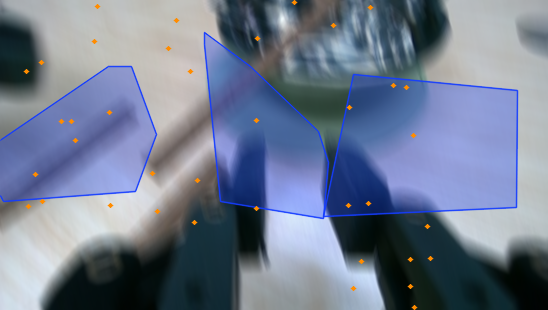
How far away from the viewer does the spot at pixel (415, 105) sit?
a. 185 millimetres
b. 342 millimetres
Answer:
a
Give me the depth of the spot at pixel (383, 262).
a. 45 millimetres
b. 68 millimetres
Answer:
b
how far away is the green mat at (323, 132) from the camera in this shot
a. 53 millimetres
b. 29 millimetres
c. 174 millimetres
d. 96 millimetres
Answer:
c
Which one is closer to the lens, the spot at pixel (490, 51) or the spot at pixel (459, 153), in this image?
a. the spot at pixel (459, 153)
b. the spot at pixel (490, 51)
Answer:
a
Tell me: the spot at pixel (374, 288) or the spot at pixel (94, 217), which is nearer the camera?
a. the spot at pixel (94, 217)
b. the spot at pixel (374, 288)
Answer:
b
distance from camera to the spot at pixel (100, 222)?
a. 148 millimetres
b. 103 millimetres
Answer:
a
